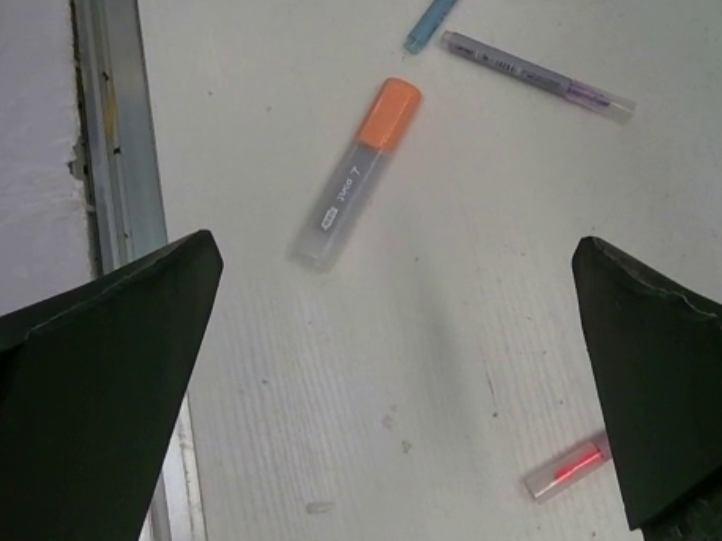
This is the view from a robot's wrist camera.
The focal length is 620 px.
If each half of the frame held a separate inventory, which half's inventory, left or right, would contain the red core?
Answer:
right
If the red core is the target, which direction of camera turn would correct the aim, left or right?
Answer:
right
